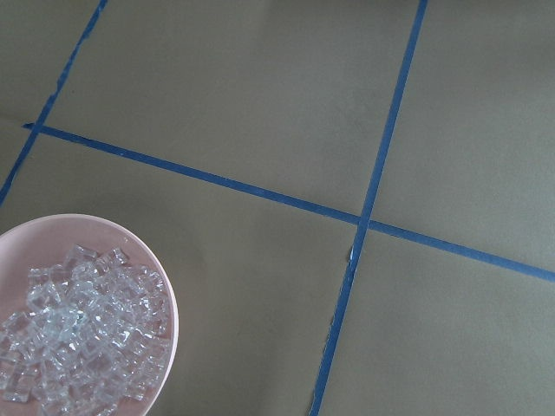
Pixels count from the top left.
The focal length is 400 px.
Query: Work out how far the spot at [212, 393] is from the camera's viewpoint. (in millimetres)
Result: About 397 mm from the camera.
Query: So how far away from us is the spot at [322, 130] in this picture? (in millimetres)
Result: Roughly 471 mm.
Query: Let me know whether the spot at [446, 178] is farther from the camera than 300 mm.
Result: yes
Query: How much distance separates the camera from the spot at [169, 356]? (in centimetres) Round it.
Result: Estimated at 33 cm.
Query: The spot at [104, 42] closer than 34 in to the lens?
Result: yes
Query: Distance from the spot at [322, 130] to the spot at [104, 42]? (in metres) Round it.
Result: It's about 0.30 m.
